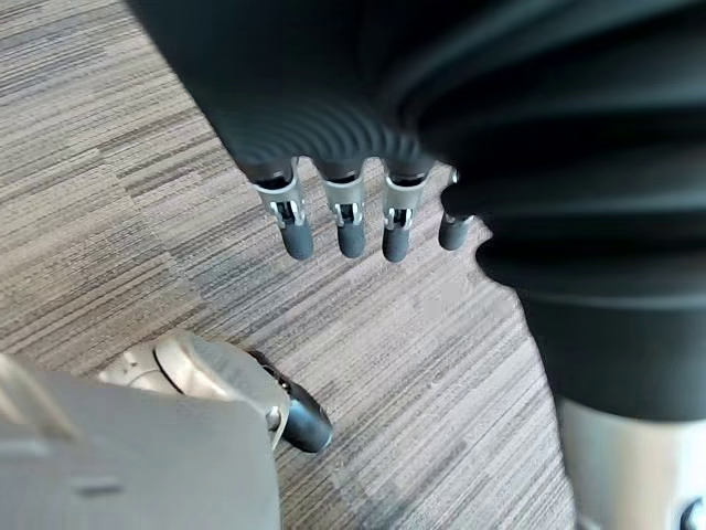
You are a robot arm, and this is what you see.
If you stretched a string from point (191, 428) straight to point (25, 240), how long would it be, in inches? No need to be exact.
My estimate is 19 inches.
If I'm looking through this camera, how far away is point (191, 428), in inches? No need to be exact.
I'd say 7 inches.
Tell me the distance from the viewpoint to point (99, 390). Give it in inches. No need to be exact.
6 inches or so.
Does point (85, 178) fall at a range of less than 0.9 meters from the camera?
yep
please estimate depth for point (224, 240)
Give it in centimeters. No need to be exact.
The depth is 52 centimeters.
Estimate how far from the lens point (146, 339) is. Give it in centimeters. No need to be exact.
About 46 centimeters.
